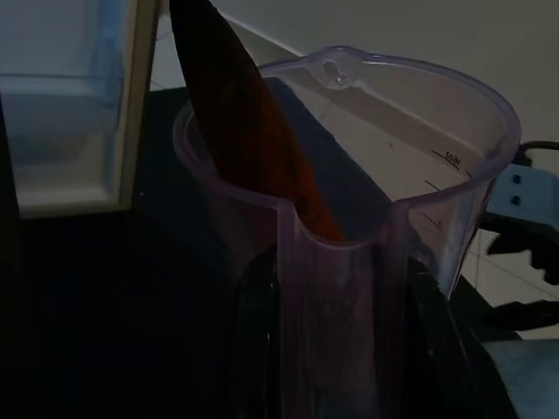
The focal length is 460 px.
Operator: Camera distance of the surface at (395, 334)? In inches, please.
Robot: 3.3 in
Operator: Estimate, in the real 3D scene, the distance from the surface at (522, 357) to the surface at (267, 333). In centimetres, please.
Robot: 28.2 cm
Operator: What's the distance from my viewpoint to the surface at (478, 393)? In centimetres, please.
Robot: 6.3 cm
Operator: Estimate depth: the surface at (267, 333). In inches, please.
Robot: 2.8 in
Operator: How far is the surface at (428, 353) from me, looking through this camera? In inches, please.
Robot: 2.7 in
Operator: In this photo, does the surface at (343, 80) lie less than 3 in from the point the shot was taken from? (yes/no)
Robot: no
